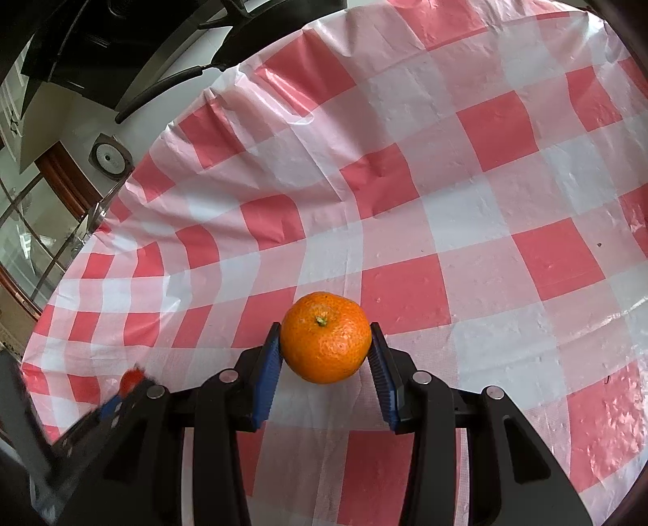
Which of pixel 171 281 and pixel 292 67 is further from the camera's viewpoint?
pixel 171 281

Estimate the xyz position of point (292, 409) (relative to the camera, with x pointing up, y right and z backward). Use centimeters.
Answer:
(-8.6, -2.0, -13.3)

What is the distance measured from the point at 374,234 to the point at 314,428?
0.15m

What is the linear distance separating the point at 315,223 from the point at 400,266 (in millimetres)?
102

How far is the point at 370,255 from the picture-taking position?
0.19 metres

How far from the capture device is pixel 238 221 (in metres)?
0.25

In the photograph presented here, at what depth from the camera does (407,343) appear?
0.13m

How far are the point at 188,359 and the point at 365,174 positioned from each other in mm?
245

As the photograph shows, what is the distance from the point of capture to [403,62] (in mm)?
119

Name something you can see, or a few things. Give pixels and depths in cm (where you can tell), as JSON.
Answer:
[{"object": "tomato", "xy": [132, 378], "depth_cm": 15.7}, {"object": "orange mandarin", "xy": [326, 338], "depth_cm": 9.4}, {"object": "window", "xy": [32, 230]}]

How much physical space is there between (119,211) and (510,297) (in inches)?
17.66

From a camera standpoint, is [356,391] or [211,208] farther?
[211,208]

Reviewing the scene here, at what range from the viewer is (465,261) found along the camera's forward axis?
0.475ft

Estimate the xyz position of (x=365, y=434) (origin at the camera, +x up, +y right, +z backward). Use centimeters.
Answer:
(-8.5, 2.0, -10.6)

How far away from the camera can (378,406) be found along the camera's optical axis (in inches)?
4.47

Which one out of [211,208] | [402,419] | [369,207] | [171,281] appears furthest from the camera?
[171,281]

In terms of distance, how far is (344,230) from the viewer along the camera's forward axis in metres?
0.22

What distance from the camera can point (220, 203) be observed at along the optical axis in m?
0.24
